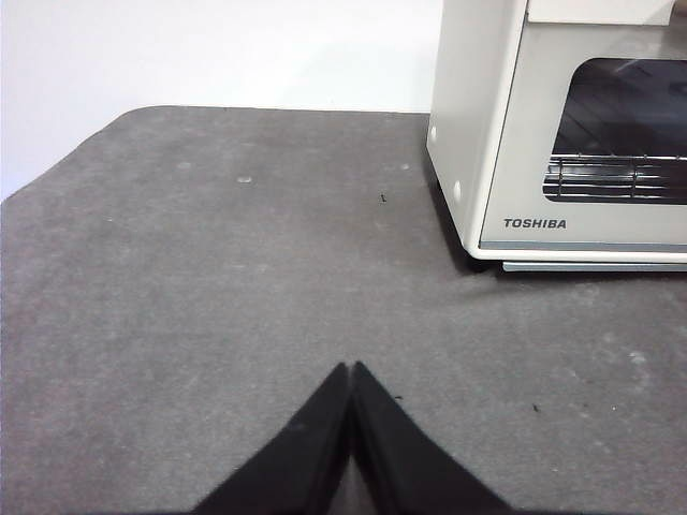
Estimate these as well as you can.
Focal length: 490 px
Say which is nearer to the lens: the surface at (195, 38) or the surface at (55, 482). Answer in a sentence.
I'd say the surface at (55, 482).

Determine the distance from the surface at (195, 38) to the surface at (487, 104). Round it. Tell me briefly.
Close to 20 inches.

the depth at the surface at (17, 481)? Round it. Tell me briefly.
Roughly 9 inches from the viewpoint.

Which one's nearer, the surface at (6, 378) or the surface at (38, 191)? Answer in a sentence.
The surface at (6, 378) is nearer the lens.

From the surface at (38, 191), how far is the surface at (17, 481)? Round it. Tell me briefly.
14 inches or so.

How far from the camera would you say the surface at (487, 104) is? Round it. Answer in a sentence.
That's 12 inches.

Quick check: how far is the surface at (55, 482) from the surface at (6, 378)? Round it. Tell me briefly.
~3 inches

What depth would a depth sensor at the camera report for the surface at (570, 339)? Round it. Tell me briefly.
About 12 inches.

